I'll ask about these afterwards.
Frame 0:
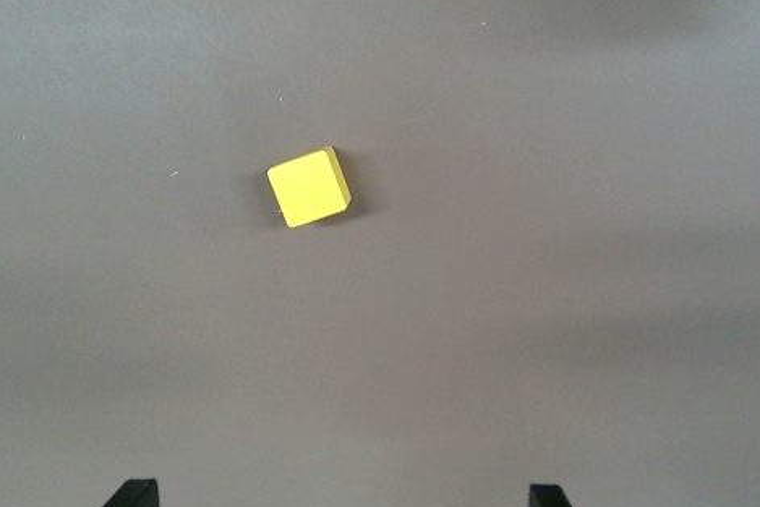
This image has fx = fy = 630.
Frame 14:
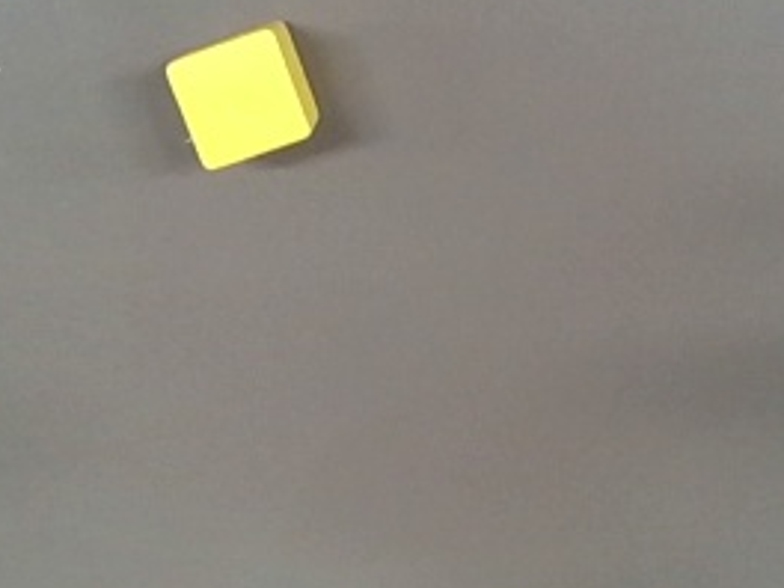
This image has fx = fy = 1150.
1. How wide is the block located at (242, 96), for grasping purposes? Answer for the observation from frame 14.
About 2.3 inches across.
